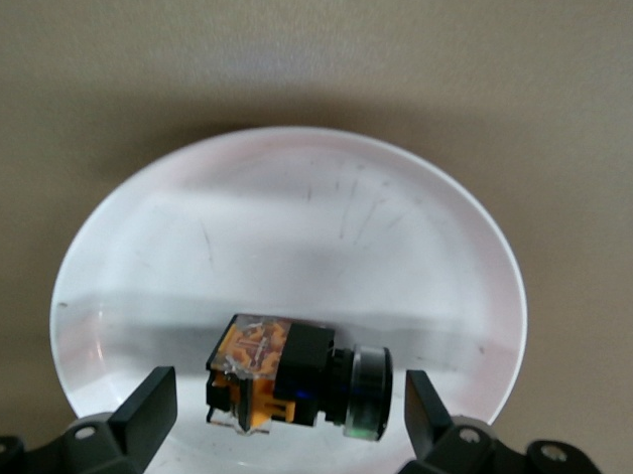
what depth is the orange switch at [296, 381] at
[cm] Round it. 14 cm
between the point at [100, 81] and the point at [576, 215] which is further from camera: the point at [576, 215]
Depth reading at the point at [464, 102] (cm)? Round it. 14 cm
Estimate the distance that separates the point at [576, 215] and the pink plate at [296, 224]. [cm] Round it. 11 cm
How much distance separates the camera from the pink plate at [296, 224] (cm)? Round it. 15 cm
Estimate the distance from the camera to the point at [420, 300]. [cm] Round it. 16 cm
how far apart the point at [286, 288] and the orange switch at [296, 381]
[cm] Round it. 4 cm
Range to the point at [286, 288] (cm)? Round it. 16 cm
